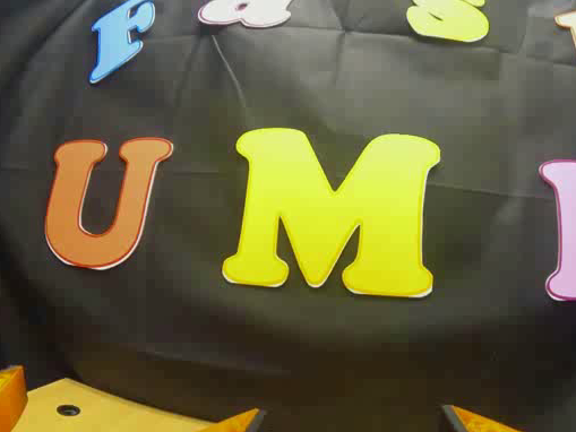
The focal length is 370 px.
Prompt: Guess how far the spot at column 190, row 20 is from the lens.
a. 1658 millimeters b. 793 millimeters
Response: b

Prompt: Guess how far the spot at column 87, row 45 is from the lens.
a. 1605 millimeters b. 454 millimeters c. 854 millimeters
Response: c

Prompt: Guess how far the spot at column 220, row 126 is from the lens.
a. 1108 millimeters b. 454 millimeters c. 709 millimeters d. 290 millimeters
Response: c

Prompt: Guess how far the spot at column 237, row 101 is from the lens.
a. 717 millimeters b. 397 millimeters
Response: a

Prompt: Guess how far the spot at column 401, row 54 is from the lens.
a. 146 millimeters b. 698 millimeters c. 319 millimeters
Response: b

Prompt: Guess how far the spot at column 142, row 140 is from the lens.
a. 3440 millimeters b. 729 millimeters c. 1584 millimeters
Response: b

